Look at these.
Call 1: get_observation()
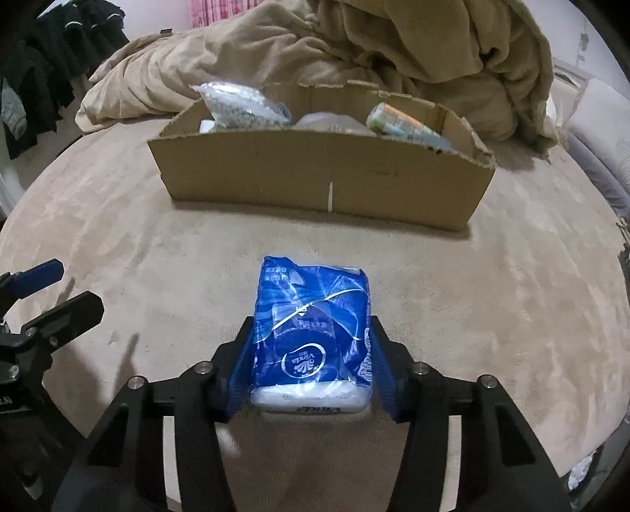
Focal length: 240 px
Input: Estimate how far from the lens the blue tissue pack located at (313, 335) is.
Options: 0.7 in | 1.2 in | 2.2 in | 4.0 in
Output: 4.0 in
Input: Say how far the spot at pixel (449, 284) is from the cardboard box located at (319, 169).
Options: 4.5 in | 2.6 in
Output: 4.5 in
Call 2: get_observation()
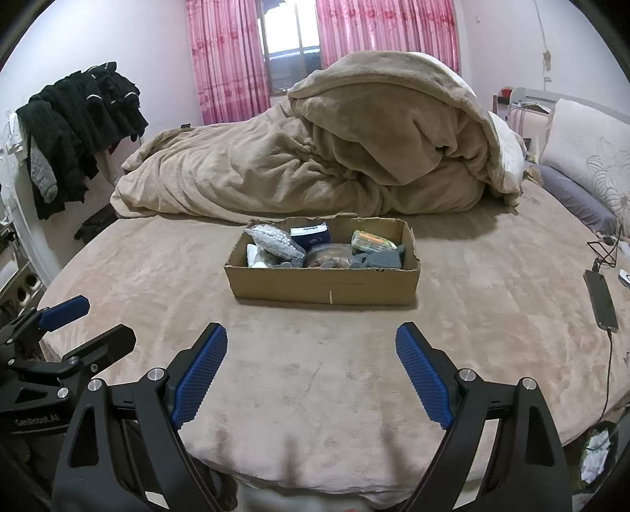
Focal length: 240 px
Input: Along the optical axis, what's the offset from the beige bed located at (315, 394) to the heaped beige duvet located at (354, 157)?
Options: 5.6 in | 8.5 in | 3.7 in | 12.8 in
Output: 8.5 in
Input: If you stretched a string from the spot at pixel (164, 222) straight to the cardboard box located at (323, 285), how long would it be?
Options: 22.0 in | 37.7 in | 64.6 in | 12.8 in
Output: 22.0 in
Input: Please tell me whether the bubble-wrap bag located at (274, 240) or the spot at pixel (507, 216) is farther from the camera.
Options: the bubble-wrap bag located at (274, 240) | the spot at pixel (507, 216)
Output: the spot at pixel (507, 216)
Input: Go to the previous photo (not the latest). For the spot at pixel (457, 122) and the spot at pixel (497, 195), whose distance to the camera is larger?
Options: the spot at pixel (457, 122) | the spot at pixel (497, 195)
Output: the spot at pixel (497, 195)
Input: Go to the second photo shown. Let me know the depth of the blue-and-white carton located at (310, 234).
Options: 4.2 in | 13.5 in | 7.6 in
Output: 13.5 in
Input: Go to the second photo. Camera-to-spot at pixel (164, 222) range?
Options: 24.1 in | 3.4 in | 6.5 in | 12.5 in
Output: 24.1 in
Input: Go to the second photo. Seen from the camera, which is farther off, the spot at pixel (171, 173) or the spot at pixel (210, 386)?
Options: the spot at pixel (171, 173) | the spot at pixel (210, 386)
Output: the spot at pixel (171, 173)
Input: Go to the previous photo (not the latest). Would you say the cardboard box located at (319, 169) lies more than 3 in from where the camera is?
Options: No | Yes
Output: Yes
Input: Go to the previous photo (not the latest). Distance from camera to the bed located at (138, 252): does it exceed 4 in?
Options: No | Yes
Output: Yes
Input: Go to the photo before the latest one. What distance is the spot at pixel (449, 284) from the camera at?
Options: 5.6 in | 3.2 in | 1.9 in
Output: 5.6 in
